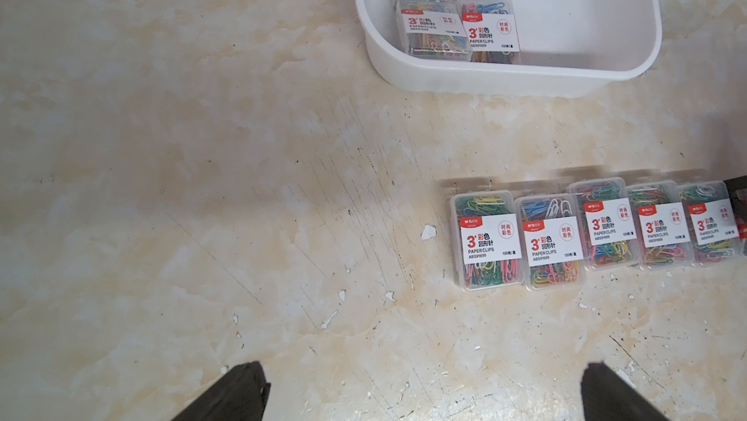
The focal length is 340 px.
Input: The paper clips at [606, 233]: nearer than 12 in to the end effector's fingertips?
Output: Yes.
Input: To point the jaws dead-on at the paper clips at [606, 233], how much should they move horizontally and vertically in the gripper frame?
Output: Right: 6.0 in, then down: 2.4 in.
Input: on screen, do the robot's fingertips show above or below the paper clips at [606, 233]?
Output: Below.
